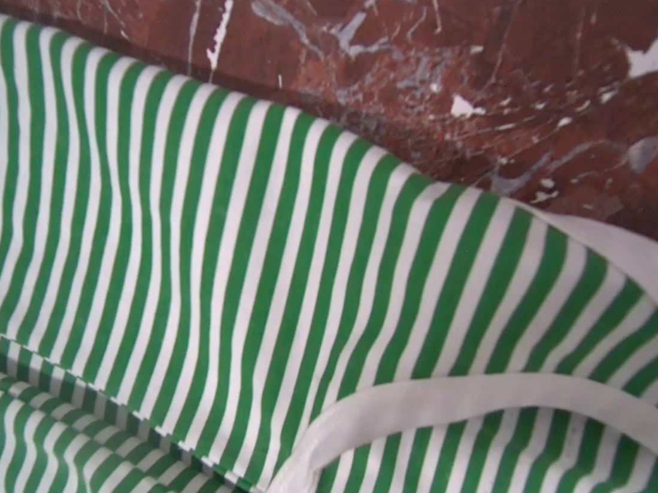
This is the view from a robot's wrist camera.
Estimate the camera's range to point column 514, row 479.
11.2cm
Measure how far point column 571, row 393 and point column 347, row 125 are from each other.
10.0cm
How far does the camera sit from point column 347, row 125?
12.9cm
